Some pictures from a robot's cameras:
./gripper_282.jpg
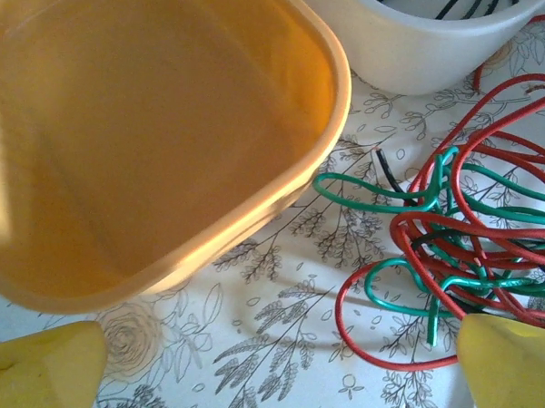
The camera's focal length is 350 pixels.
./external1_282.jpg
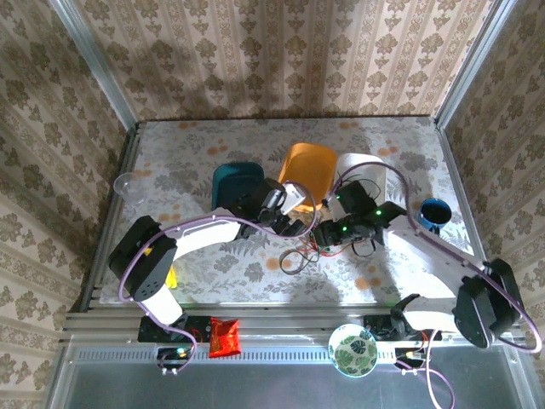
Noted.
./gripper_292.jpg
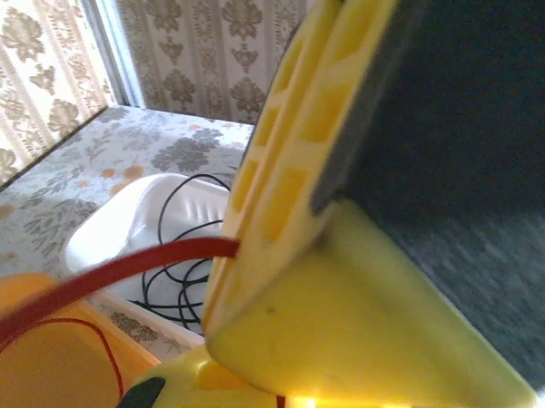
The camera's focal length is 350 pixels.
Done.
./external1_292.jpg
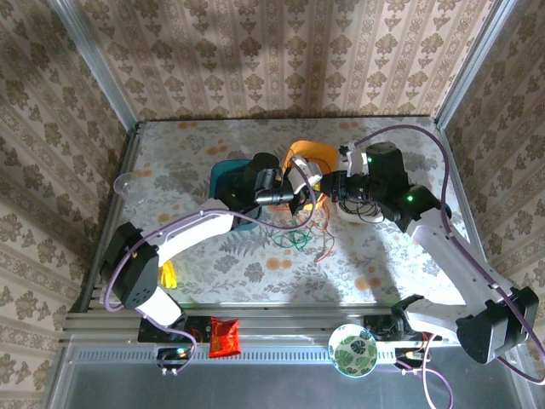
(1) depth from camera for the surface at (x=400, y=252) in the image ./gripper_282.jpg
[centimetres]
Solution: 17.6 cm.
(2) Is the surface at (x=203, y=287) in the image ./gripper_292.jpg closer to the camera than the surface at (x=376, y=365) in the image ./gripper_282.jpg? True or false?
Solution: False.
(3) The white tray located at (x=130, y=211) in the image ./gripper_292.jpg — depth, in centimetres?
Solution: 41.2 cm.
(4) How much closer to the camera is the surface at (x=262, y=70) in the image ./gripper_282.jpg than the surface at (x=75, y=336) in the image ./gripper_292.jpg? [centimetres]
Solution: 12.5 cm.
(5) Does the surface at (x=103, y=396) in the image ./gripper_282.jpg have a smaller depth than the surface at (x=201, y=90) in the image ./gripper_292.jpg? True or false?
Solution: True.
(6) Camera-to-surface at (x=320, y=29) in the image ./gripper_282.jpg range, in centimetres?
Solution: 14.2 cm.
